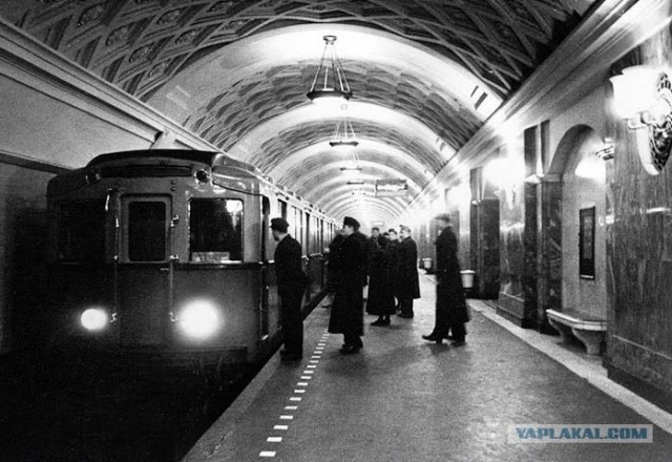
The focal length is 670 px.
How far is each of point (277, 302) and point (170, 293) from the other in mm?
2418

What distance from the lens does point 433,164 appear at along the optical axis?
24516mm

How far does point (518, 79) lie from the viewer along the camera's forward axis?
1139 centimetres

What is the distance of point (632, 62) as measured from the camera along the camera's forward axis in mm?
6840

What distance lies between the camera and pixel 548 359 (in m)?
8.02

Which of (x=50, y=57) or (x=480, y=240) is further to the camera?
(x=480, y=240)

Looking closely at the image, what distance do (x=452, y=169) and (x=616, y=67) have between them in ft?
45.1

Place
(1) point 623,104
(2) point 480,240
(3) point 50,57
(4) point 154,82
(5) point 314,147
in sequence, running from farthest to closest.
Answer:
(5) point 314,147, (2) point 480,240, (4) point 154,82, (3) point 50,57, (1) point 623,104

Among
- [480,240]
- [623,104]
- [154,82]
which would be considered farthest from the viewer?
[480,240]

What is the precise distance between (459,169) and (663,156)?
14.1m

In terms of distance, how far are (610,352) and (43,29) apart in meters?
8.17

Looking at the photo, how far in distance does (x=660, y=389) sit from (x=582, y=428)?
4.14 ft

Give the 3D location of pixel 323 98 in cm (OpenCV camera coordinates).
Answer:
(-24, -266, 1347)

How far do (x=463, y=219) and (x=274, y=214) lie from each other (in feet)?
39.0

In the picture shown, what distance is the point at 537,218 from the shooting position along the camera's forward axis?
11.0m

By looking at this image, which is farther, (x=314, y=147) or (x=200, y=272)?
(x=314, y=147)

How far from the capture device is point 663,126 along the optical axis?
235 inches

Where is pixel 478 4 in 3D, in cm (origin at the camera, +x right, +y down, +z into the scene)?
(213, -338, 1005)

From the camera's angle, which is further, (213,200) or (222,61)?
(222,61)

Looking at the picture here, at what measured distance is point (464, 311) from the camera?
29.9ft

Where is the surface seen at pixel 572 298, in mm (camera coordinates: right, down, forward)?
(3635, 1040, 10320)

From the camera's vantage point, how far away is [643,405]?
19.2 ft

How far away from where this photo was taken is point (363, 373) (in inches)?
282
